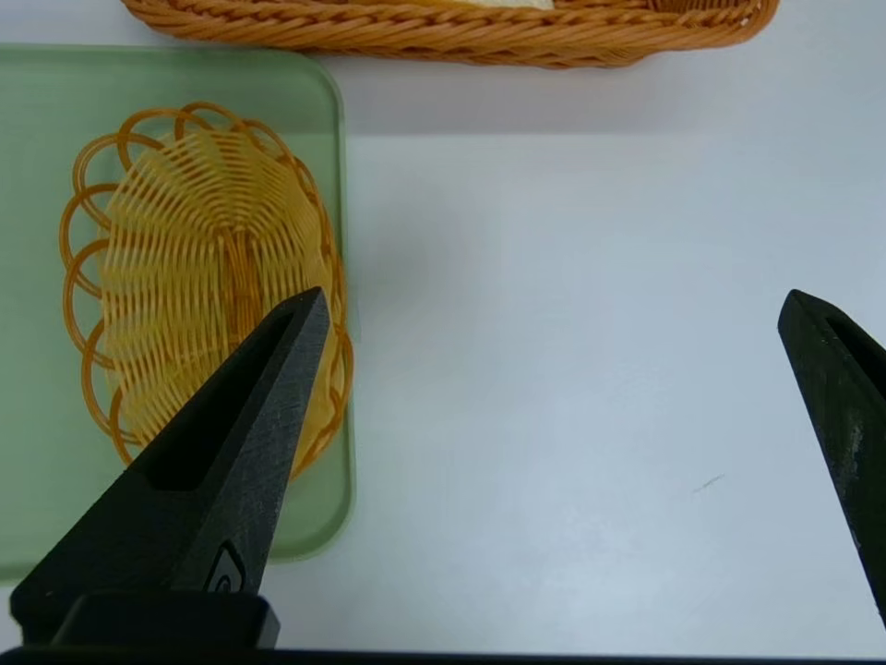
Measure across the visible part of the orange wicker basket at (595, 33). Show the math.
Real size ≈ 25.8 cm
Edges: (167, 34), (755, 34)
Size in pixels = 755 - 167 = 588 px
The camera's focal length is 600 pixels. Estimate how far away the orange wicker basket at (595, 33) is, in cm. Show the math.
Distance = focal length * real size / size in pixels = 600 * 25.8 / 588 = 26.3 cm
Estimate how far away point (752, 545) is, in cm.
33.7
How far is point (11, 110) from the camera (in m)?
0.309
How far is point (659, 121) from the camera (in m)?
0.353
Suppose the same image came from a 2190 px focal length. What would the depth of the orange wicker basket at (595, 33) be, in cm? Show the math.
Distance = focal length * real size / size in pixels = 2190 * 25.8 / 588 = 96.1 cm
